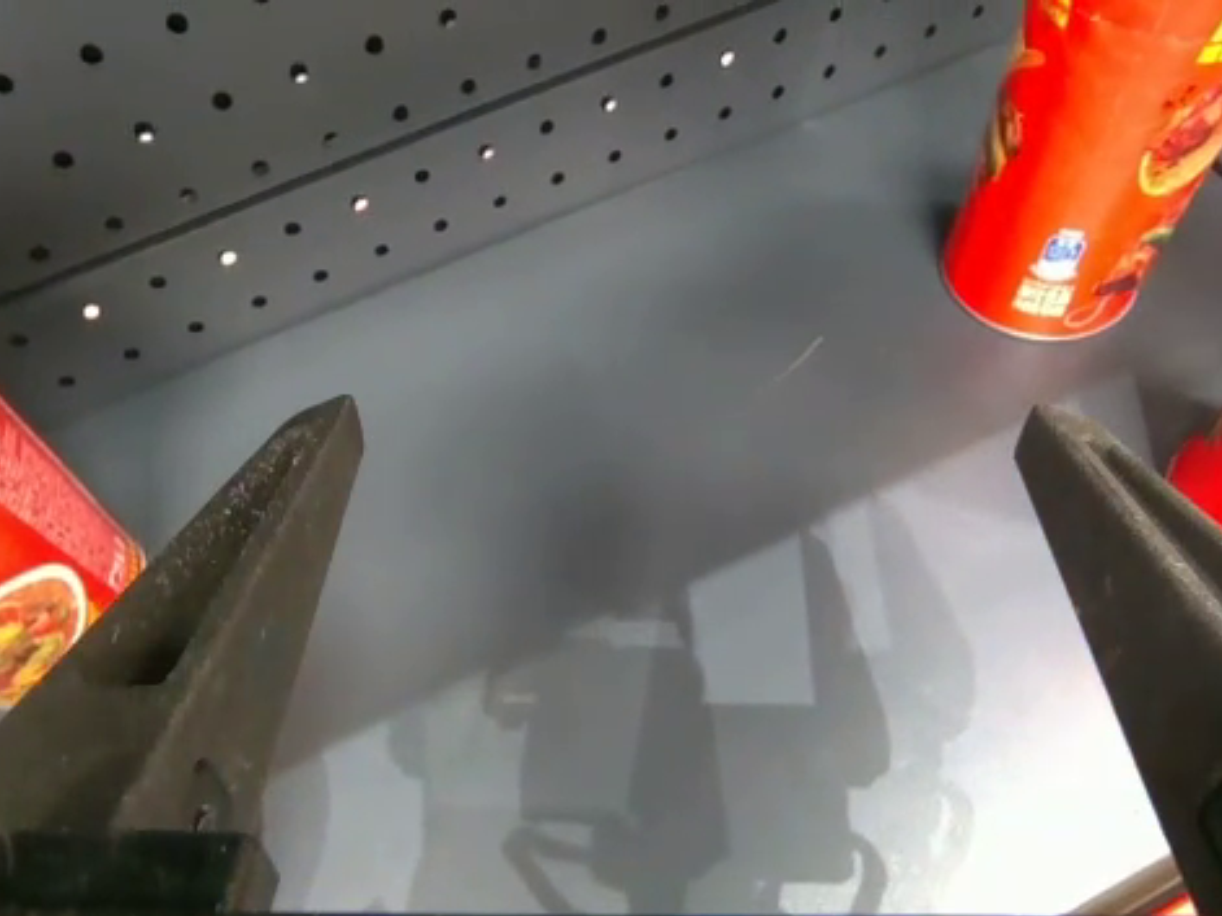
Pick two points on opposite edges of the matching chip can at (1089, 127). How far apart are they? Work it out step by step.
Real size: about 6.3 cm
Edge pixels: (1004, 76), (1195, 191)
Size in the image = sqrt((1195 - 1004)^2 + (191 - 76)^2) = 223 px
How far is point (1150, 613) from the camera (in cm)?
9.4
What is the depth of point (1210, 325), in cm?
29.7
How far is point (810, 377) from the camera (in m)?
0.29
